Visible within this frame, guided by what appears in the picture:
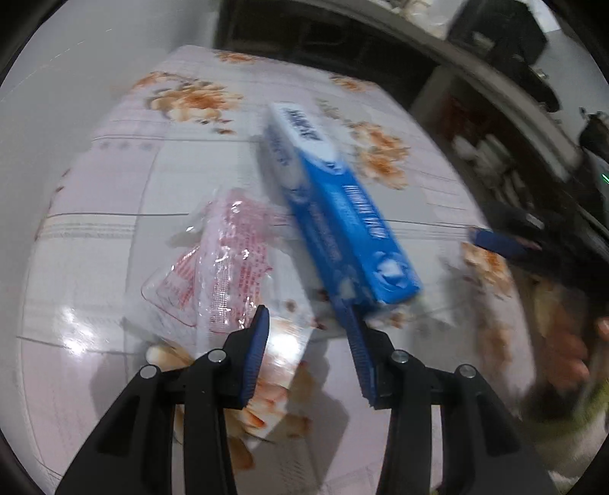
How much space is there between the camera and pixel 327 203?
135mm

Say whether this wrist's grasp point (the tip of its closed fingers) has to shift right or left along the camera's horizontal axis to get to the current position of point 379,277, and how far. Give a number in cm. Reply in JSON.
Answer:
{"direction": "right", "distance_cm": 3.9}

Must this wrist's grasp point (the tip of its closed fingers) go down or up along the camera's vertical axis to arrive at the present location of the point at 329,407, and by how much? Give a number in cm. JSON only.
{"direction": "down", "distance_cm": 5.4}

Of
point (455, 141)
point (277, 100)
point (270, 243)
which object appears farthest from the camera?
point (455, 141)

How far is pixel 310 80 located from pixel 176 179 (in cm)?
37.4

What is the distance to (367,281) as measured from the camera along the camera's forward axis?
11.6 cm

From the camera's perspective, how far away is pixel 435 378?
6.5 centimetres

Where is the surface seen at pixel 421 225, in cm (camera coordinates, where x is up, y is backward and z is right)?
(3.2, -23.0, 12.6)

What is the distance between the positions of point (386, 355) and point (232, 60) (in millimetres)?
550

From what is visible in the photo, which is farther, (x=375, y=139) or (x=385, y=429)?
(x=375, y=139)

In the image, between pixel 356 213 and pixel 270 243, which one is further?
pixel 270 243

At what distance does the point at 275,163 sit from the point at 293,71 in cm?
38.5

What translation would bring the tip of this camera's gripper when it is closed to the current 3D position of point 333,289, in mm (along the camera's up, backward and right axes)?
(14, -13, 18)

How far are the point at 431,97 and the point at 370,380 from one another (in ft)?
3.770

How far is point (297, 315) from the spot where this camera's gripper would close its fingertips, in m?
0.011

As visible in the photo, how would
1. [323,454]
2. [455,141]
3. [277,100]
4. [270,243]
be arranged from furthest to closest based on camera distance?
1. [455,141]
2. [277,100]
3. [270,243]
4. [323,454]

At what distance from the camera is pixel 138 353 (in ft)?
0.313

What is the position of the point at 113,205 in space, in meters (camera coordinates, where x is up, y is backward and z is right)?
(0.038, -0.128, -0.144)

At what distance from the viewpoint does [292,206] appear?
171 millimetres

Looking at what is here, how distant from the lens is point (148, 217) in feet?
0.451

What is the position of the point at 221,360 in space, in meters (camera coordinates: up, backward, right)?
(-0.037, -0.073, -0.030)

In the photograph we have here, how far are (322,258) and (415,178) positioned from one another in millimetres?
216

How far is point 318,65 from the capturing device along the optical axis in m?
0.986

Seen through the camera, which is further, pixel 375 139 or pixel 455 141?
pixel 455 141

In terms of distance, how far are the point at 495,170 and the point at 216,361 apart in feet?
3.546

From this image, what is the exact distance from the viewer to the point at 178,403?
61mm

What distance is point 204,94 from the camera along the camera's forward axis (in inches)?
9.43
